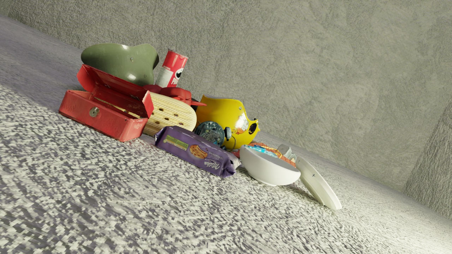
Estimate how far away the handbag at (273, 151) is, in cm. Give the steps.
Opposite edges: (249, 143), (295, 164)
Physical size across the line of sight ≈ 17.2 cm
Apparent size = √((295 − 249)² + (164 − 143)²) = 51 px
Focal length ≈ 320 px
Distance = focal length × physical size / apparent size = 320 × 17.2 / 51 = 107.9 cm
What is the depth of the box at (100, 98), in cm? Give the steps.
Opposite edges: (65, 91), (144, 126)
Physical size across the line of sight ≈ 19.0 cm
Apparent size = √((144 − 65)² + (126 − 91)²) = 86 px
Distance = focal length × physical size / apparent size = 320 × 19.0 / 86 = 70.7 cm
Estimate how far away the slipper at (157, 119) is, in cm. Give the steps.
Opposite edges: (112, 105), (196, 121)
Physical size across the line of sight ≈ 22.3 cm
Apparent size = √((196 − 112)² + (121 − 105)²) = 86 px
Distance = focal length × physical size / apparent size = 320 × 22.3 / 86 = 83.0 cm
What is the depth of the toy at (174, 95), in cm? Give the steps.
Opposite edges: (146, 84), (205, 105)
Physical size across the line of sight ≈ 18.7 cm
Apparent size = √((205 − 146)² + (105 − 84)²) = 63 px
Distance = focal length × physical size / apparent size = 320 × 18.7 / 63 = 95.0 cm
